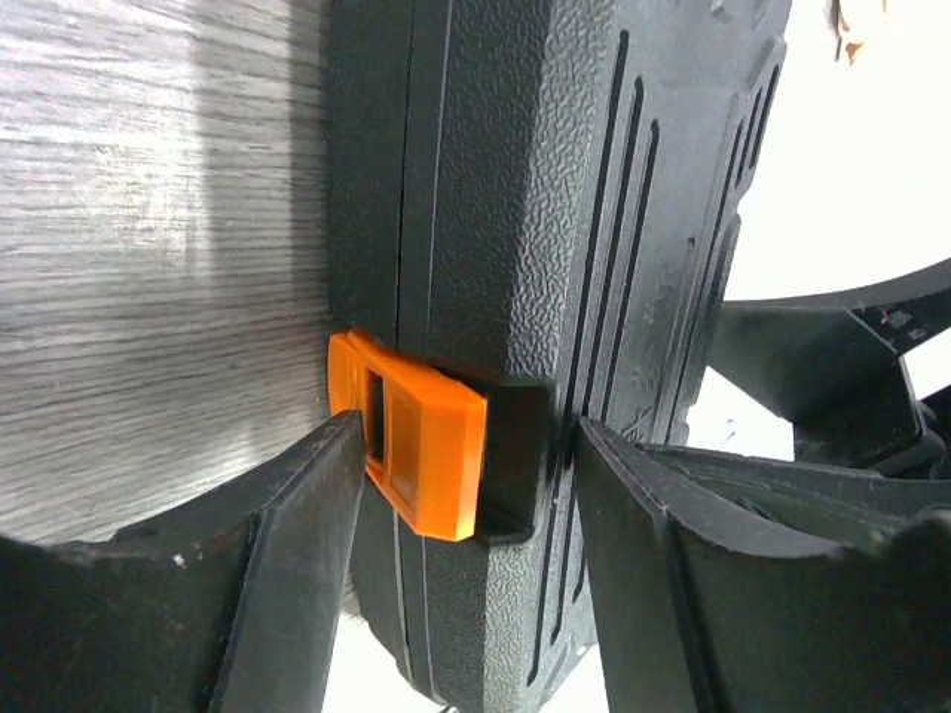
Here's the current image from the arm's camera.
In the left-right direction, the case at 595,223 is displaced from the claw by 1.1 inches right.
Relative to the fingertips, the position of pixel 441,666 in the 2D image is lower.
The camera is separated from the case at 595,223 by 4.7 inches.
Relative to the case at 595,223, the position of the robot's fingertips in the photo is lower.
